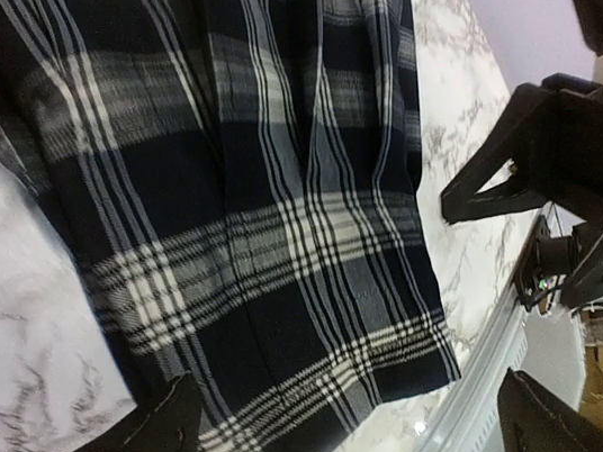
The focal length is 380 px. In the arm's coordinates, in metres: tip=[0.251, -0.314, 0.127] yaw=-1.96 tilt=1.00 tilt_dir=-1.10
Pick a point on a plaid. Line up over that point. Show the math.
Plaid: at (199, 93)
Going straight down, the gripper lands at: (219, 362)
Gap right in the picture ≈ -0.019 m
Gap up in the picture ≈ 0.118 m
Picture right, in the arm's axes = (cos(yaw), sin(yaw)) = (cos(-1.96), sin(-1.96)) = (-0.379, -0.925)
Picture up, in the arm's axes = (-sin(yaw), cos(yaw)) = (0.925, -0.379)
Move = gap right × picture right + gap up × picture up = -0.019 × (-0.379, -0.925) + 0.118 × (0.925, -0.379) = (0.116, -0.027) m
Goal = tip + move = (0.251, -0.314) + (0.116, -0.027) = (0.367, -0.341) m
Distance to move = √(0.116² + (-0.027)²) = 0.119 m
Lined up before the move (within 0.02 m)? 0.119 ≥ 0.02, so no
